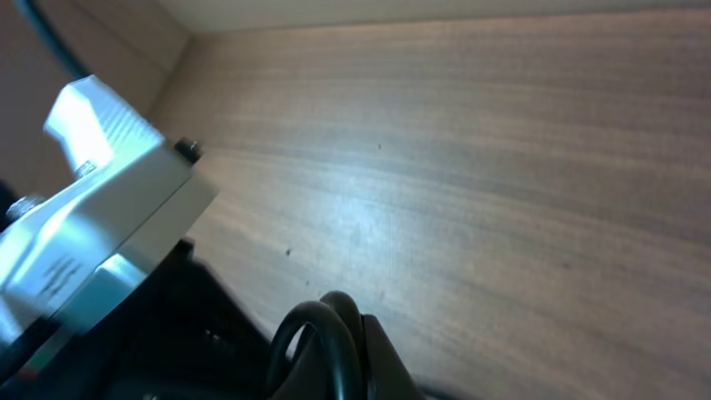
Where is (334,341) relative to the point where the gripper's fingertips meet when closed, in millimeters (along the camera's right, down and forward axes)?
(-3, -6, -22)

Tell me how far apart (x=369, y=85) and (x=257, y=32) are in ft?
1.133

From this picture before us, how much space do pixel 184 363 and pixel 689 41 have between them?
1.588ft

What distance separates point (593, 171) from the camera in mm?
342

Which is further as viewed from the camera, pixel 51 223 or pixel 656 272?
pixel 656 272

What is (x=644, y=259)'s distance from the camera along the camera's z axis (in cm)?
30.0

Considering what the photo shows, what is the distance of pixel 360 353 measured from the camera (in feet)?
0.237

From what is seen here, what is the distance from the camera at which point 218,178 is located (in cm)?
62.4

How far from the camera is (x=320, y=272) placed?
454 mm

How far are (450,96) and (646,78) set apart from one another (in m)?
0.194

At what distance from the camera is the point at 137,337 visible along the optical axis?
0.125 meters

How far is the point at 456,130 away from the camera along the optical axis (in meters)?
0.431

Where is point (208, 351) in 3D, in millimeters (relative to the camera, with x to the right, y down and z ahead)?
(-56, 59, 139)

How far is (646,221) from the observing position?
0.308 meters

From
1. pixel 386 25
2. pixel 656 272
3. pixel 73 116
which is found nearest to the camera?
pixel 73 116

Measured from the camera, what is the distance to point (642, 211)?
312mm

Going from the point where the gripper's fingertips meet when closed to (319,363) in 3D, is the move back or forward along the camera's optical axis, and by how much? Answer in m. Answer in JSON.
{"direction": "back", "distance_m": 0.029}

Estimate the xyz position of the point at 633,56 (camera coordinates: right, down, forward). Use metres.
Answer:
(0.285, -0.144, 0.360)

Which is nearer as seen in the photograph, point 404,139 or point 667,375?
point 667,375

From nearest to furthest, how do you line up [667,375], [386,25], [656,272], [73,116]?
[73,116]
[667,375]
[656,272]
[386,25]

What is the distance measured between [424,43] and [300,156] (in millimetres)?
239

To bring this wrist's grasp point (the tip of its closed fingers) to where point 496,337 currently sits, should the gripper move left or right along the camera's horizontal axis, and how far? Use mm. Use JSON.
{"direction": "right", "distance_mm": 134}

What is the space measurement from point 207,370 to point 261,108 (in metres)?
0.557

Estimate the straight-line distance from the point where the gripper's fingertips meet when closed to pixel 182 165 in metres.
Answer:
0.070

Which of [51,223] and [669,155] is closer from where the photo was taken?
[51,223]

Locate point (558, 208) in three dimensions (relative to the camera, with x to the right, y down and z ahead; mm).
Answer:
(199, 9, 346)

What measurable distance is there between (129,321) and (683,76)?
0.467 metres
